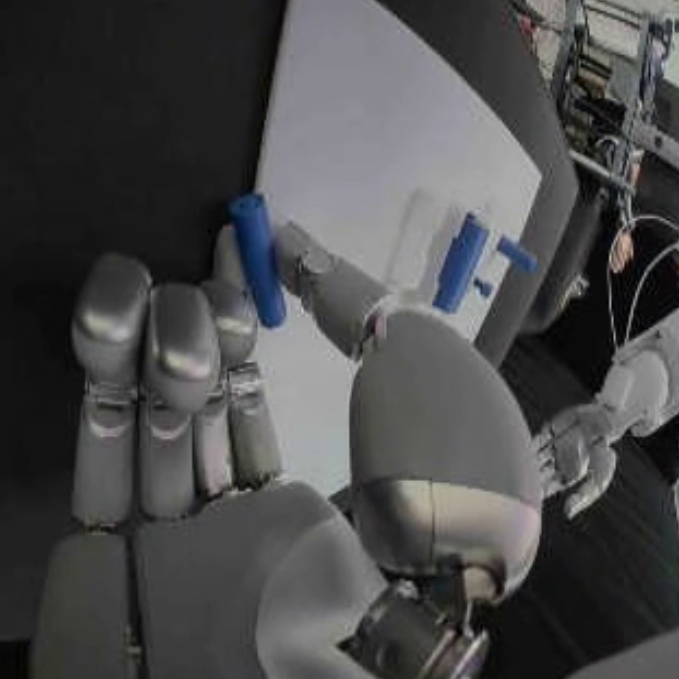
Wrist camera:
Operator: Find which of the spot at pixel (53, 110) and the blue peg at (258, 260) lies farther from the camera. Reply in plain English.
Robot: The more distant is the blue peg at (258, 260).
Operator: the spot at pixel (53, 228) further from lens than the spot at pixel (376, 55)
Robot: nope
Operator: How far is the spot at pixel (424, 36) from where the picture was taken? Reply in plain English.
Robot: The camera is 13 cm from the spot at pixel (424, 36).
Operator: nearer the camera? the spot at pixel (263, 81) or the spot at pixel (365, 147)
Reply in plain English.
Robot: Closer: the spot at pixel (263, 81)
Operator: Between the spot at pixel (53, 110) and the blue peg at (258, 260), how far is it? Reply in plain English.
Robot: It comes to 9 cm.
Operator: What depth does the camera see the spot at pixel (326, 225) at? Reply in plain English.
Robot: About 14 cm.
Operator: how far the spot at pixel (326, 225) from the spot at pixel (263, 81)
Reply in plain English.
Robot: It's about 7 cm.
